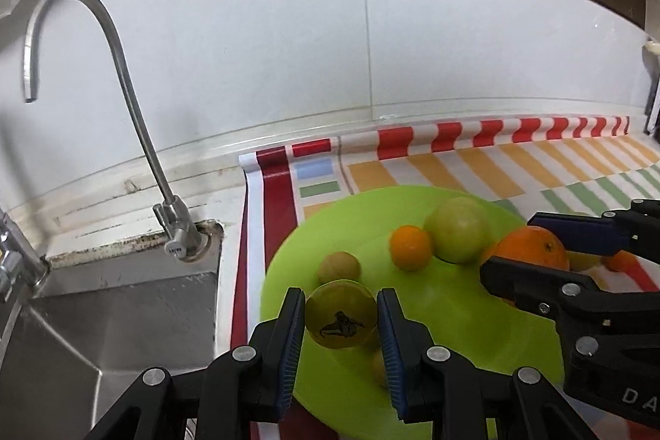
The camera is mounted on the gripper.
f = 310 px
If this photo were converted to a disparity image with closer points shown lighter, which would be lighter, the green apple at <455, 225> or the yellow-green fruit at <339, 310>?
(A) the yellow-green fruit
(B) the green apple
A
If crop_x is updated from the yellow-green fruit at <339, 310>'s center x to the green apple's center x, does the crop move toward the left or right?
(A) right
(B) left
A
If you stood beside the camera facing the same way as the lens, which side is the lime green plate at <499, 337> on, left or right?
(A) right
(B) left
A
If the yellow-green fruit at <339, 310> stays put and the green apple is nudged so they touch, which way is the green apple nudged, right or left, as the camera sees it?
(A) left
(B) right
A
